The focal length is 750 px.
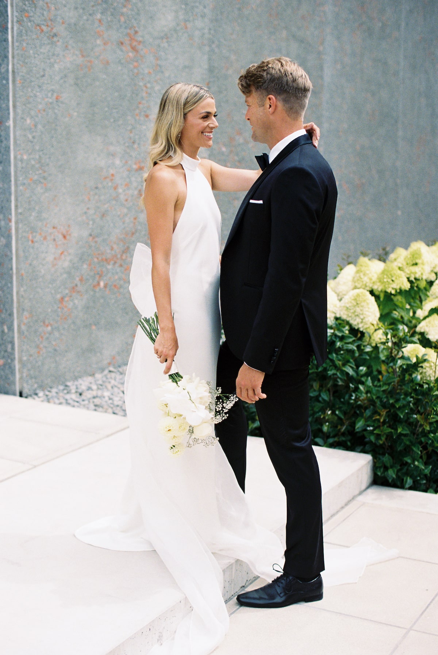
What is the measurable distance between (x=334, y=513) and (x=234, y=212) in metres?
4.04

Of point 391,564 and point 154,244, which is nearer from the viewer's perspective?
point 154,244

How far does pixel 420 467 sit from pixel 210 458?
156 centimetres

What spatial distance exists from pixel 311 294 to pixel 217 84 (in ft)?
15.1

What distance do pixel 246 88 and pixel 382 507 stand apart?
2197 mm

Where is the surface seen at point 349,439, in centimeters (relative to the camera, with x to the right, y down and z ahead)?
(74, 63, 420)

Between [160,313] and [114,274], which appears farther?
[114,274]

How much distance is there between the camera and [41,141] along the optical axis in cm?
506

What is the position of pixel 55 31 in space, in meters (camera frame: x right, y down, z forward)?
(-1.11, -2.01, 5.07)

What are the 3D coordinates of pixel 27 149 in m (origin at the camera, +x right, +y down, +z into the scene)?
(-1.27, -1.19, 4.97)

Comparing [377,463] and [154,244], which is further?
[377,463]

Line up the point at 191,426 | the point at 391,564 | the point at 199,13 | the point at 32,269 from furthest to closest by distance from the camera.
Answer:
the point at 199,13 > the point at 32,269 > the point at 391,564 > the point at 191,426

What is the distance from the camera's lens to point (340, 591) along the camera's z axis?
9.28 feet

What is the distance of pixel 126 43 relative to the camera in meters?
5.72

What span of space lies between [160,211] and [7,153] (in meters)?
2.72

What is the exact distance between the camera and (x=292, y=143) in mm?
2453

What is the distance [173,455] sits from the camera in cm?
247

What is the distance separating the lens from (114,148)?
18.8 ft

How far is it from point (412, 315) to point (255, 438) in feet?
4.18

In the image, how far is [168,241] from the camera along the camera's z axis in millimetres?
2545

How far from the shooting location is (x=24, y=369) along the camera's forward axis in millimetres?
5129

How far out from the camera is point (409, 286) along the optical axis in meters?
4.82

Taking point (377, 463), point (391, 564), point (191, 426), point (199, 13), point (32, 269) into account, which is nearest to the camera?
point (191, 426)
